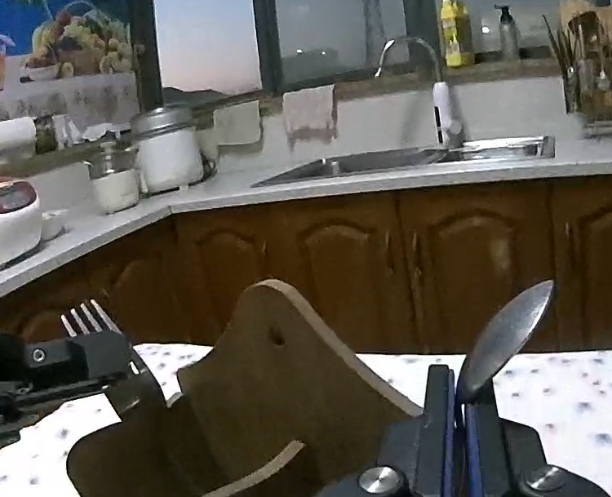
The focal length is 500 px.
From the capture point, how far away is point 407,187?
1129mm

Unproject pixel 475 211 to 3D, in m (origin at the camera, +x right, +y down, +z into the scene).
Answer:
(0.376, -0.083, 1.076)

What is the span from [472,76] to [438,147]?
25.6 cm

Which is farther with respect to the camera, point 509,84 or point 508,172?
point 509,84

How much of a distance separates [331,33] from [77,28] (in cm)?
112.0

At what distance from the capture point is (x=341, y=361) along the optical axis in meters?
0.135

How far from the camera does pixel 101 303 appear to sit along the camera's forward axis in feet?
4.076

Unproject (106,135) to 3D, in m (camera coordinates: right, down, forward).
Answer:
(-0.827, -0.438, 1.883)

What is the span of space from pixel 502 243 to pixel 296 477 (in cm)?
102.4

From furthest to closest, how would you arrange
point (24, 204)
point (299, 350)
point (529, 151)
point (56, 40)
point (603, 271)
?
point (56, 40), point (529, 151), point (24, 204), point (603, 271), point (299, 350)

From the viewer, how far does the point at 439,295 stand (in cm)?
117.7

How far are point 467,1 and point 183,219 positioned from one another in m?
1.215

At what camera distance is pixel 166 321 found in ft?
4.759

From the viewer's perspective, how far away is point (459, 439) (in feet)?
0.326

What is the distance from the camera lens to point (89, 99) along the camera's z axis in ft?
6.477

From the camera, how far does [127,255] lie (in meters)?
1.341

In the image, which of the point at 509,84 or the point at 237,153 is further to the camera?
the point at 237,153

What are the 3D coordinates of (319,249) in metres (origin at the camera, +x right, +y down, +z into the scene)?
(0.035, 0.002, 1.293)

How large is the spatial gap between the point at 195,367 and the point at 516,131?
4.916 feet

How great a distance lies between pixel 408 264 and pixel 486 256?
0.630ft

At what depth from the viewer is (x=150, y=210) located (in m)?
1.457

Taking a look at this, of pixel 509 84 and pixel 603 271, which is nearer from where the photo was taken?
pixel 603 271

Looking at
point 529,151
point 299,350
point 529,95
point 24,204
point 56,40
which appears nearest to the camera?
point 299,350
